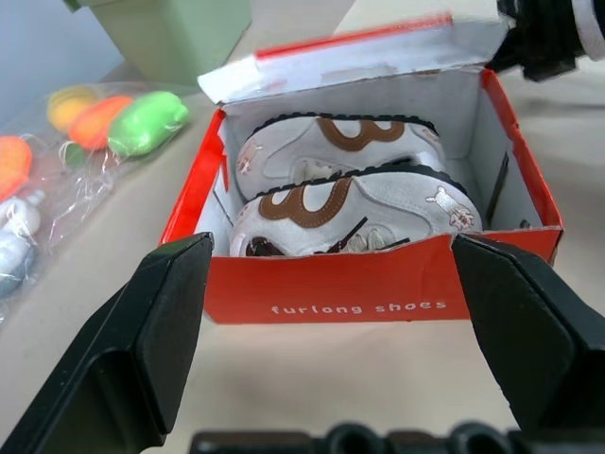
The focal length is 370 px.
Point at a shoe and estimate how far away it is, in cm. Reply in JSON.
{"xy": [295, 150], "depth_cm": 26.3}
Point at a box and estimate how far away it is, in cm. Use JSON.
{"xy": [419, 68], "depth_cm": 24.6}
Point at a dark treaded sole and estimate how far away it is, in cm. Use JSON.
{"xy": [406, 118], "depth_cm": 25.7}
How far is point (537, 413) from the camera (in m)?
0.068
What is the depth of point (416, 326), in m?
0.217
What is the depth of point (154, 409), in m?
0.065
